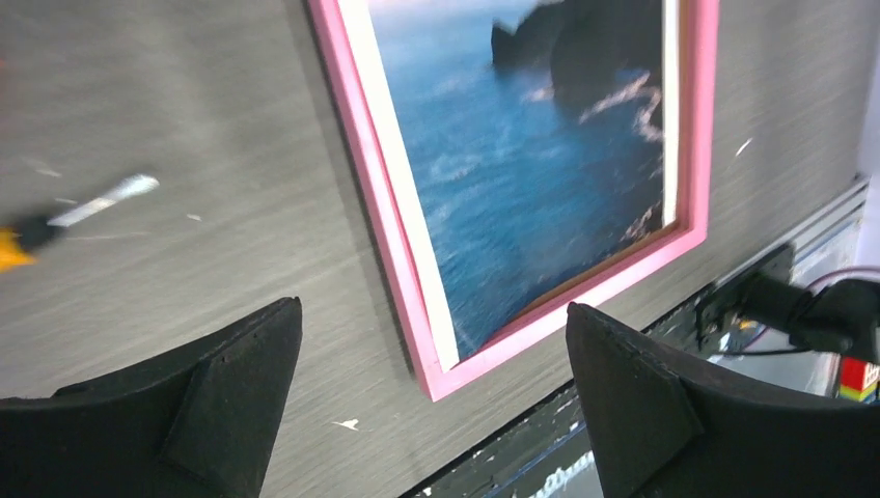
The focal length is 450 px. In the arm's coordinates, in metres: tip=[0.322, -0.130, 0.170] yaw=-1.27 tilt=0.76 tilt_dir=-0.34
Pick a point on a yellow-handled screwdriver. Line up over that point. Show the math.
Yellow-handled screwdriver: at (31, 232)
Spot straight below the gripper: (312, 218)
Error right in the image ≈ -0.135 m
Error up in the image ≈ 0.007 m (measured parallel to the ground, though from here the point appears below the landing spot)
Image right, in the arm's axes = (cos(yaw), sin(yaw)) = (cos(-1.27), sin(-1.27)) = (0.296, -0.955)
Image up, in the arm's axes = (-sin(yaw), cos(yaw)) = (0.955, 0.296)
Move = error right × image right + error up × image up = -0.135 × (0.296, -0.955) + 0.007 × (0.955, 0.296) = (-0.033, 0.131) m
Goal = tip + move = (0.322, -0.130) + (-0.033, 0.131) = (0.289, 0.001) m
Length of the move = √((-0.033)² + 0.131²) = 0.135 m
Lined up before the move (within 0.02 m)? 0.135 ≥ 0.02, so no
